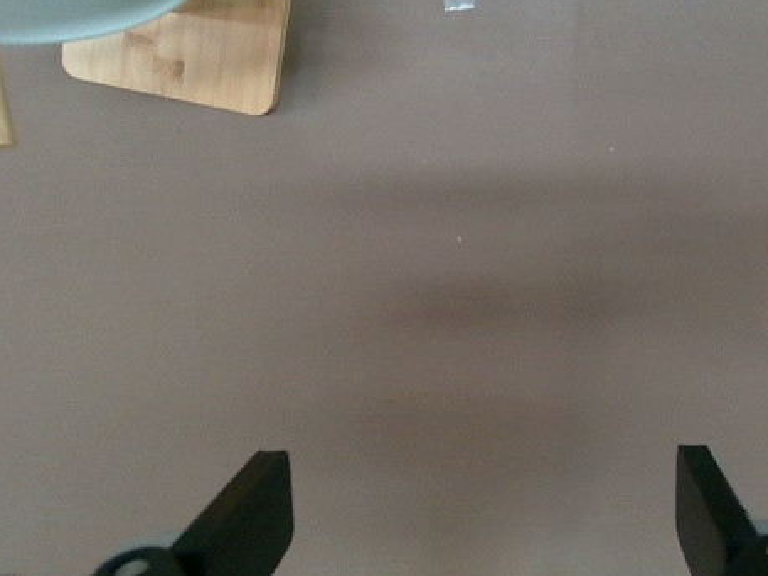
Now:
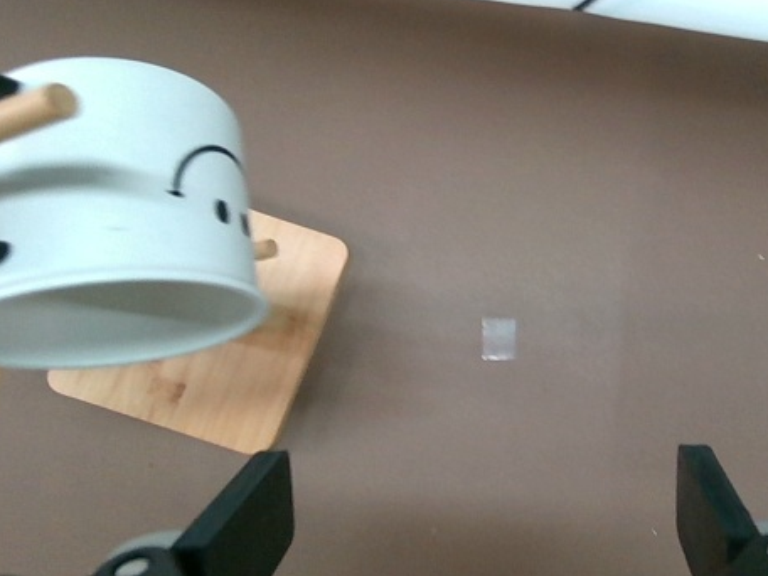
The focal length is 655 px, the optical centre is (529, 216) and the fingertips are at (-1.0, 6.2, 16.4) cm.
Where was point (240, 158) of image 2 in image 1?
out of view
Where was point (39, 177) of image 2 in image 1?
out of view
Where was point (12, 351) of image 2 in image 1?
out of view
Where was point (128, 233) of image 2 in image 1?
out of view
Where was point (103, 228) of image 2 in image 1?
out of view
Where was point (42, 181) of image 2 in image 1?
out of view
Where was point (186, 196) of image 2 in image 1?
out of view
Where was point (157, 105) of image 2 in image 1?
out of view
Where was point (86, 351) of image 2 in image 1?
[58, 25]
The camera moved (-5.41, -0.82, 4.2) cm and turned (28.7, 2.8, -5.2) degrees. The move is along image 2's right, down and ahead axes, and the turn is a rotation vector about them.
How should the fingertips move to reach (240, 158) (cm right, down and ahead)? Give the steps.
Same point in image 1: out of view, so can't triangulate
Depth: about 25.4 cm
Right of the camera = (x - centre x) * depth / focal length = (240 - 529) * 25.4 / 655 = -11.2 cm
Down from the camera = (y - centre y) * depth / focal length = (158 - 216) * 25.4 / 655 = -2.2 cm
Offset = (right, down, depth) - fingertips = (-11.2, -2.2, 25.4) - (-1.0, 6.2, 16.4) = (-10.2, -8.4, 9.0) cm
Between the fingers? no
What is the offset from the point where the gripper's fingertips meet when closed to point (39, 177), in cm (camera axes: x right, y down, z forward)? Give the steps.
Same point in image 1: out of view, so can't triangulate
Depth: about 19.6 cm
Right of the camera = (x - centre x) * depth / focal length = (39 - 529) * 19.6 / 655 = -14.7 cm
Down from the camera = (y - centre y) * depth / focal length = (177 - 216) * 19.6 / 655 = -1.2 cm
Offset = (right, down, depth) - fingertips = (-14.7, -1.2, 19.6) - (-1.0, 6.2, 16.4) = (-13.7, -7.4, 3.2) cm
Between the fingers? no
